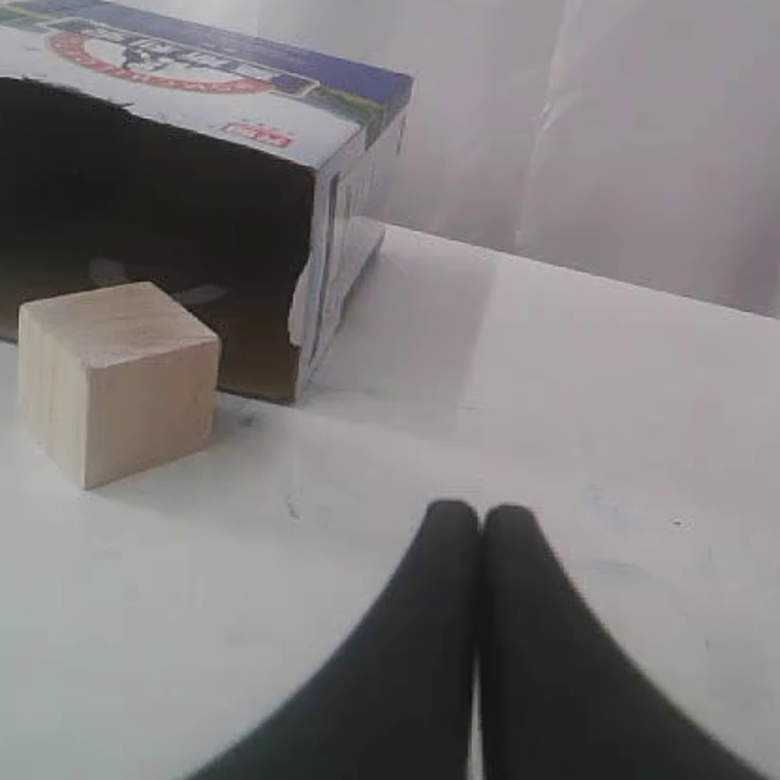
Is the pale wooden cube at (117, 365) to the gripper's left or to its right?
left

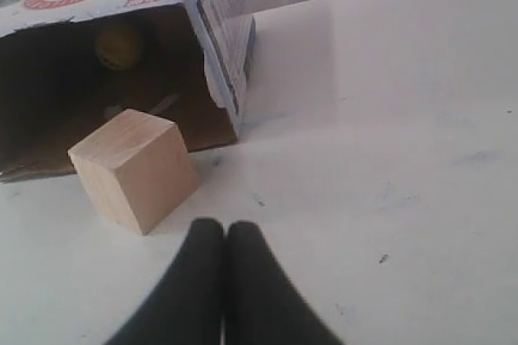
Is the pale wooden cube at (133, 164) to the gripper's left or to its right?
left

